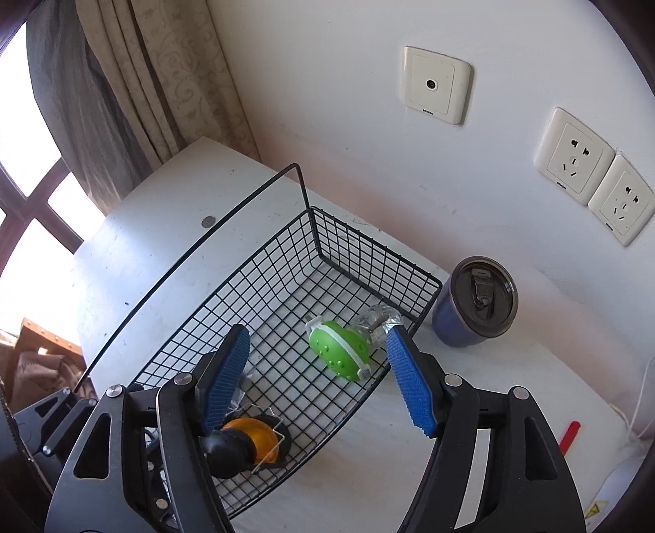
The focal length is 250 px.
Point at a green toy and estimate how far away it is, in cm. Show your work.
Location: (339, 347)
Opposite edges: (326, 362), (356, 331)
Size in the image = sqrt((356 - 326)^2 + (362 - 331)^2) = 43 px
Physical size: about 3.8 cm
Distance = focal length * physical size / size in the image = 250 * 3.8 / 43 = 22.1 cm
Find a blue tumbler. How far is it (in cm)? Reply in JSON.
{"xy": [476, 306], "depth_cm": 18.6}
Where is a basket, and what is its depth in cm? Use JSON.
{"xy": [319, 265], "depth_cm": 32.0}
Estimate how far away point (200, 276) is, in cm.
33.7
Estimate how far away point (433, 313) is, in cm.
25.0
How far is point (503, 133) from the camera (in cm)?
19.7
